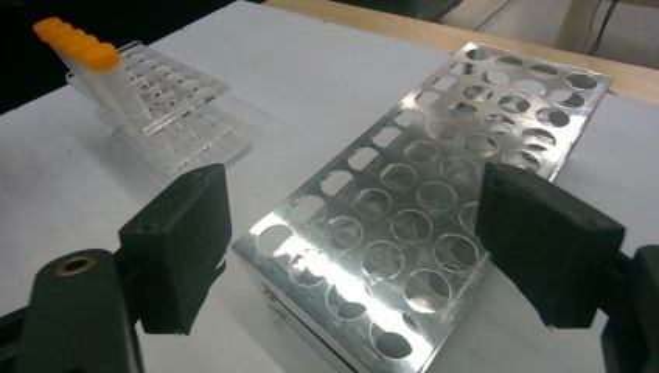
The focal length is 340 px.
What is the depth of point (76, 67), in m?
0.276
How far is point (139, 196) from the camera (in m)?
0.304
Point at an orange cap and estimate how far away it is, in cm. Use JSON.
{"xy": [101, 58], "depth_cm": 22.6}
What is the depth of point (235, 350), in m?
0.207
